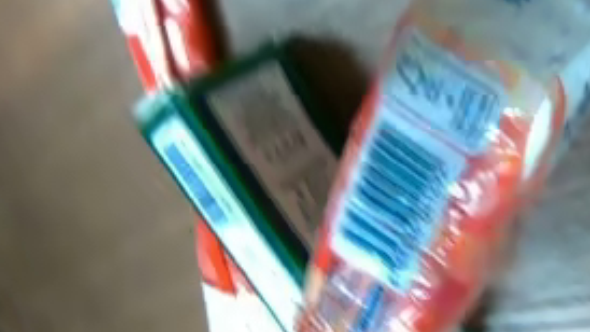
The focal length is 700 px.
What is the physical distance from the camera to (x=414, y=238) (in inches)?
4.35

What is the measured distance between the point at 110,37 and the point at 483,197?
155mm

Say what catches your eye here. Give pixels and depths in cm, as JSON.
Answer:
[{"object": "orange-red tissue pack", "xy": [440, 171], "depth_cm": 10.2}, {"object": "green-and-white pack", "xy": [246, 182], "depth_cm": 16.0}]

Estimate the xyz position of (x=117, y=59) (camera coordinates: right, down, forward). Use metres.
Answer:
(-0.055, -0.034, 0.227)

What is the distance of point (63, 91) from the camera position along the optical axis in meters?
0.25

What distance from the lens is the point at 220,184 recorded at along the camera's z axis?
6.34 inches

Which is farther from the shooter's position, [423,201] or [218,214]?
[218,214]

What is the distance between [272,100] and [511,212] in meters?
0.08

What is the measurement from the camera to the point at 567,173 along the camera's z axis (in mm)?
145

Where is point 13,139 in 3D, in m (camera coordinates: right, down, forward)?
(-0.108, -0.011, 0.288)

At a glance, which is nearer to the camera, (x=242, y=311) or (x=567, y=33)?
(x=567, y=33)

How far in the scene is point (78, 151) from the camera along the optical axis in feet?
0.86

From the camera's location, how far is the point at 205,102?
0.16 m

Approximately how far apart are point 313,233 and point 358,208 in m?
0.05

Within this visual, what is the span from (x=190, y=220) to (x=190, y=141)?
0.08 meters

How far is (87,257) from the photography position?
0.950 ft

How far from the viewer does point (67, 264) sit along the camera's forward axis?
302 millimetres

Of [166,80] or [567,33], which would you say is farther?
[166,80]
